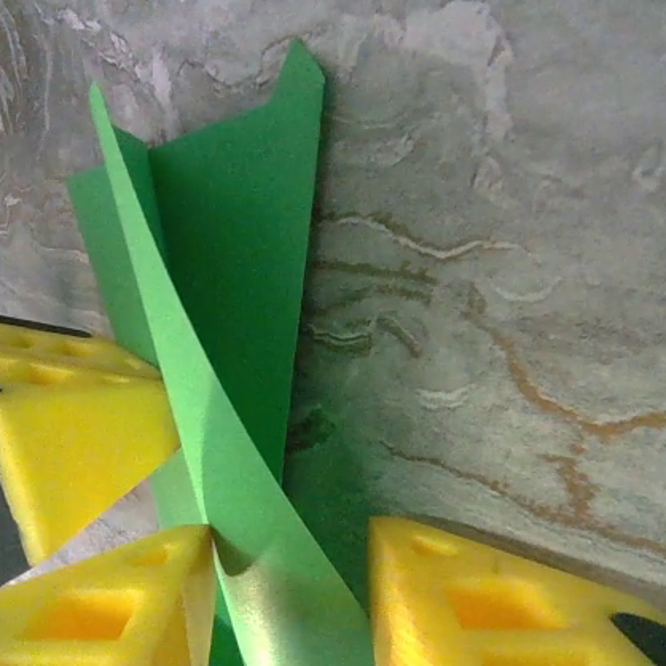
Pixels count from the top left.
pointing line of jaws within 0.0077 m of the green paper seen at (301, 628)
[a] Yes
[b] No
b
